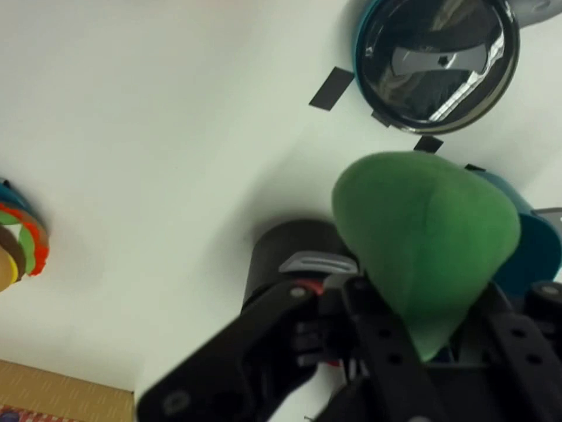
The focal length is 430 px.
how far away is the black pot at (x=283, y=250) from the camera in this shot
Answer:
around 35.0 cm
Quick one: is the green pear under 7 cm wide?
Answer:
yes
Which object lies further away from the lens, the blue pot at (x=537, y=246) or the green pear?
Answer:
the blue pot
